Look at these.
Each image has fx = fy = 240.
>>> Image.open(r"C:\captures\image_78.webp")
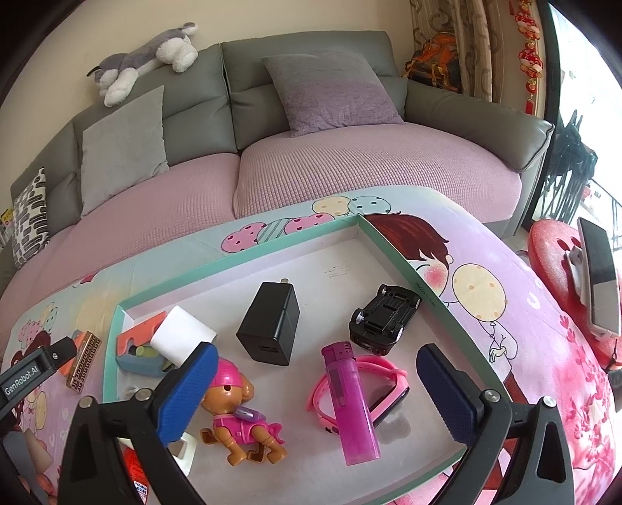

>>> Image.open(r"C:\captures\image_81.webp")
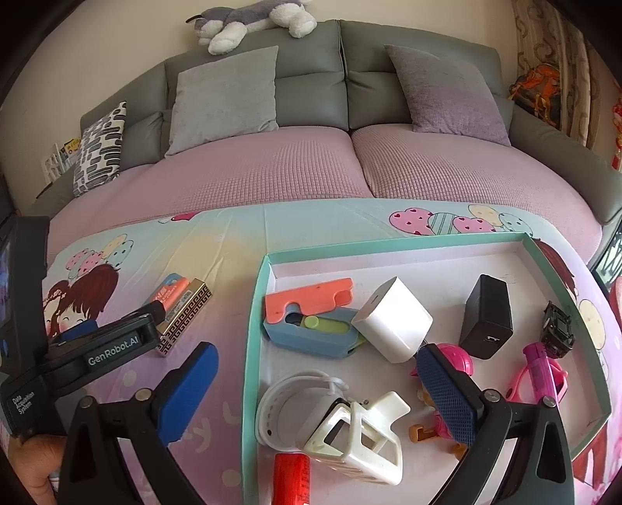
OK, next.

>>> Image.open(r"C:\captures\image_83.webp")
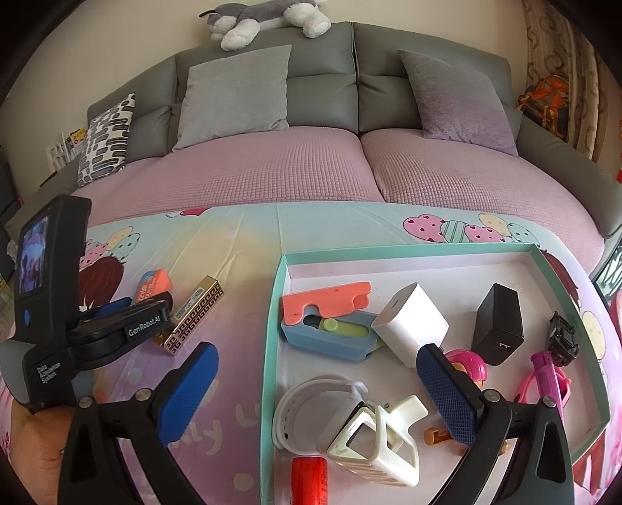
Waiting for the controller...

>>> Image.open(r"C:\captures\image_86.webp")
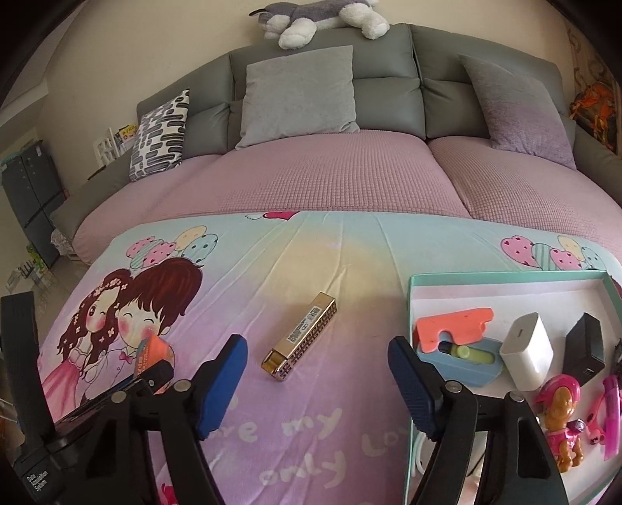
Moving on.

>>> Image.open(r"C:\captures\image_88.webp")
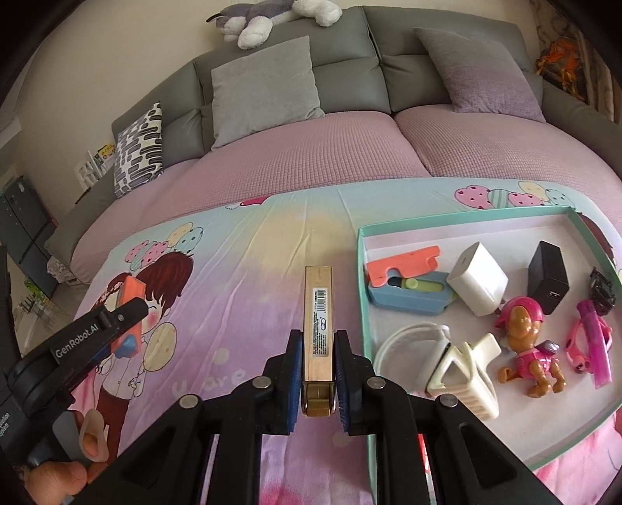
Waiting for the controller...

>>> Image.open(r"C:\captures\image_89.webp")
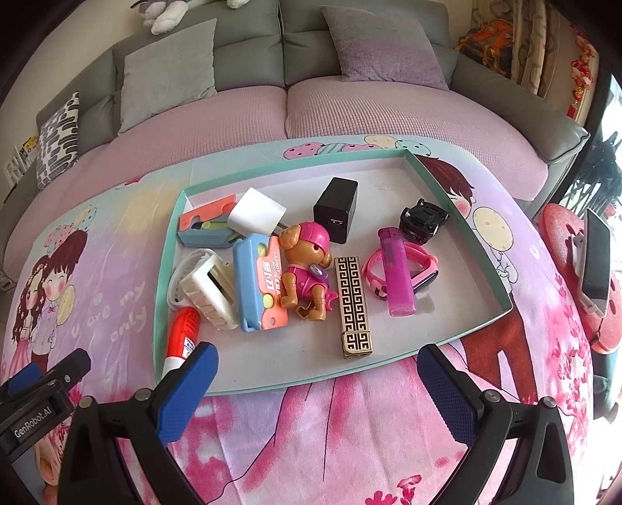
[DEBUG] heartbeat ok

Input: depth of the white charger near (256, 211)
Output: 20.9 centimetres.
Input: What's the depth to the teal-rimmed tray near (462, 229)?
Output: 20.5 centimetres.
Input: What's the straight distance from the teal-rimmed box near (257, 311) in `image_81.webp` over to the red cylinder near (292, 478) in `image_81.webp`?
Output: 11.9 centimetres.
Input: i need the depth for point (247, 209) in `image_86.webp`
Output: 40.4 centimetres.
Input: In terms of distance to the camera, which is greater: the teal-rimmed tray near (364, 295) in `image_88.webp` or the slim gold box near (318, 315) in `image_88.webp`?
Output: The teal-rimmed tray.
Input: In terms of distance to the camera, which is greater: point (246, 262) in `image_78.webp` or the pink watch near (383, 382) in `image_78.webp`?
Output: Point (246, 262) in `image_78.webp`.
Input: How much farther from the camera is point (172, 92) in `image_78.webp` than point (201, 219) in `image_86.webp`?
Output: 21.4 centimetres.
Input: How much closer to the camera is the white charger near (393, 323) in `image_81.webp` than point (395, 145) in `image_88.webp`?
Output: 28.8 centimetres.
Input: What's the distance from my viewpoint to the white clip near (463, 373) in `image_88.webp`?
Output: 10.5 centimetres.
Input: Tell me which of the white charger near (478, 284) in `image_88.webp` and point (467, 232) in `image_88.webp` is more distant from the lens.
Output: Point (467, 232) in `image_88.webp`.
